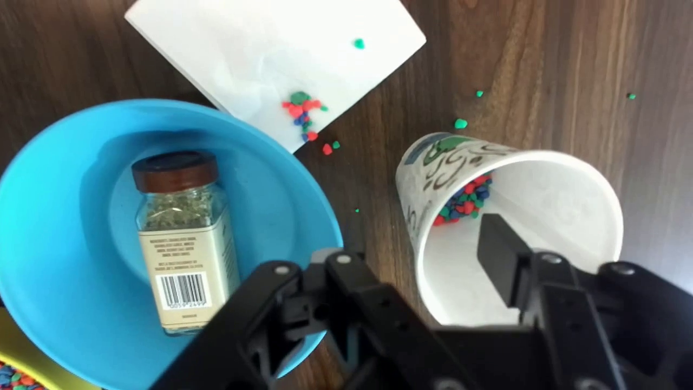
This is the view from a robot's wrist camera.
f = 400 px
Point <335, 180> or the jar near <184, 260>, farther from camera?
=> point <335, 180>
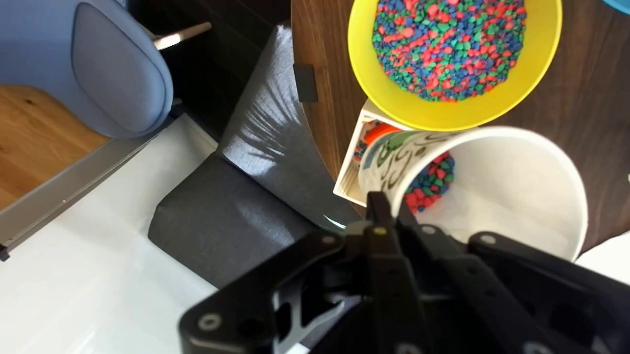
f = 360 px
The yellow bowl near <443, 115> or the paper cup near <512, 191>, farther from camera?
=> yellow bowl
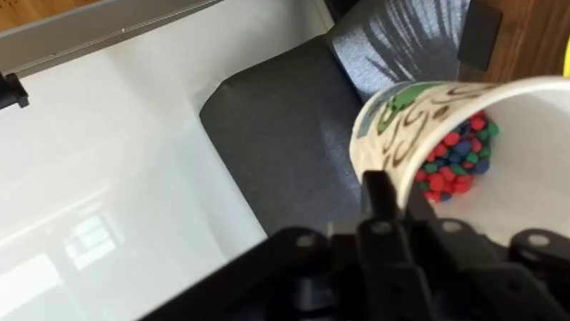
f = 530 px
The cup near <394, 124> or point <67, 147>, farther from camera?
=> point <67, 147>
